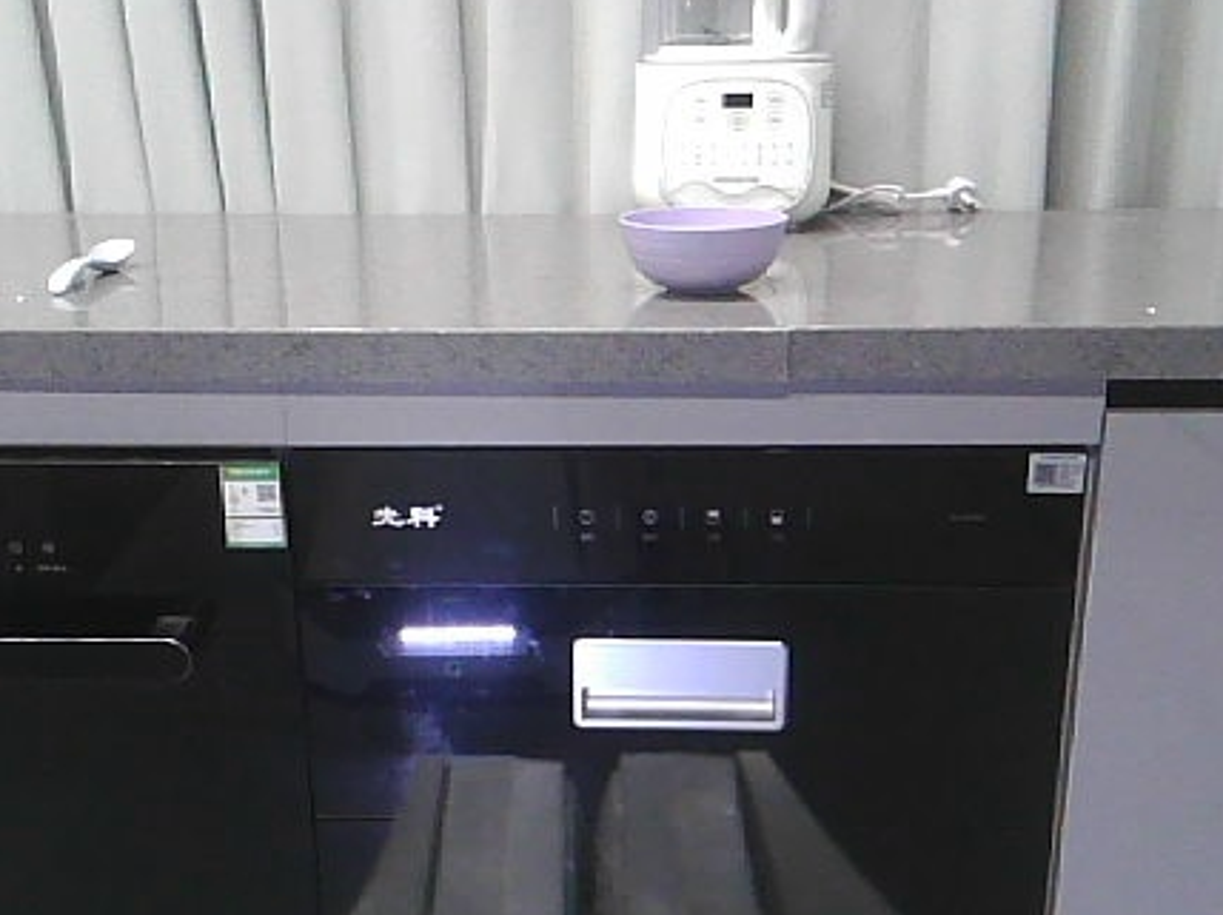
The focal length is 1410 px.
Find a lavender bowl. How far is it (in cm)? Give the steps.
Location: (688, 246)
Opposite edges: (628, 249), (776, 249)
Size in pixels = 776 - 628 = 148 px
Actual size ≈ 11.4 cm
Depth = focal length × actual size / size in pixels = 1410 × 11.4 / 148 = 108.6 cm
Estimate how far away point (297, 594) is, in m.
1.081
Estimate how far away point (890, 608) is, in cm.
107.3
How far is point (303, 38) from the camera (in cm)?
156.0
